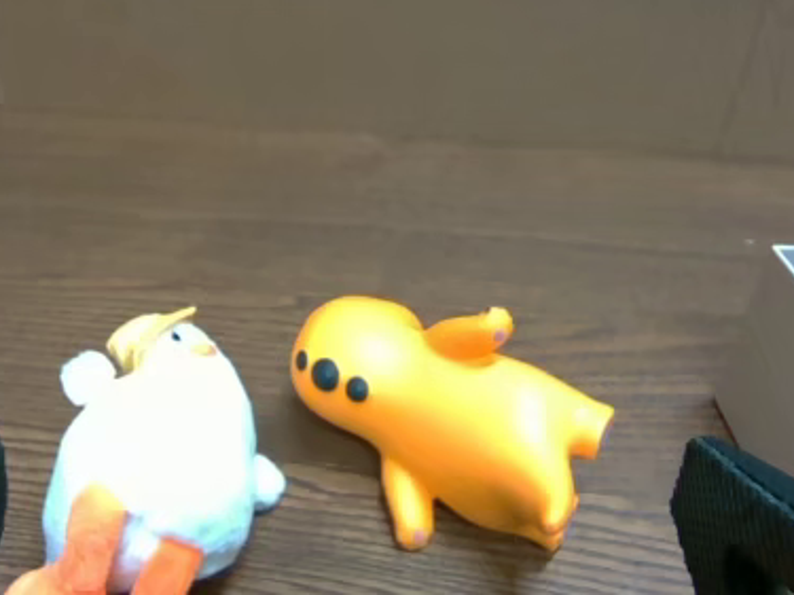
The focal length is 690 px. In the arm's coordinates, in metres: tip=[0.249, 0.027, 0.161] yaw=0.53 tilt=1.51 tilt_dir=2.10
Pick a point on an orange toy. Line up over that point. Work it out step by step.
Orange toy: pixel (473, 422)
Where the gripper would land: below the picture
Offset right in the picture ≈ 0.052 m
Offset up in the picture ≈ 0.121 m
Picture right, in the arm's axes = (cos(yaw), sin(yaw)) = (cos(0.53), sin(0.53)) = (0.863, 0.506)
Picture up, in the arm's axes = (-sin(yaw), cos(yaw)) = (-0.506, 0.863)
Move = offset right * picture right + offset up * picture up = 0.052 * (0.863, 0.506) + 0.121 * (-0.506, 0.863) = (-0.016, 0.131) m
Goal = tip + move = (0.249, 0.027) + (-0.016, 0.131) = (0.233, 0.158) m
Length of the move = sqrt((-0.016)^2 + 0.131^2) = 0.132 m
Lined up before the move (within 0.02 m)? 0.132 >= 0.02, so no
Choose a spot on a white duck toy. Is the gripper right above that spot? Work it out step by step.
White duck toy: pixel (157, 443)
Where the gripper would land: below the picture
Offset right in the picture ≈ -0.060 m
Offset up in the picture ≈ 0.098 m
Picture right, in the arm's axes = (cos(yaw), sin(yaw)) = (cos(0.53), sin(0.53)) = (0.863, 0.506)
Picture up, in the arm's axes = (-sin(yaw), cos(yaw)) = (-0.506, 0.863)
Move = offset right * picture right + offset up * picture up = -0.060 * (0.863, 0.506) + 0.098 * (-0.506, 0.863) = (-0.101, 0.054) m
Goal = tip + move = (0.249, 0.027) + (-0.101, 0.054) = (0.148, 0.081) m
Length of the move = sqrt((-0.101)^2 + 0.054^2) = 0.115 m
Lined up (within 0.02 m)? 0.115 >= 0.02, so no
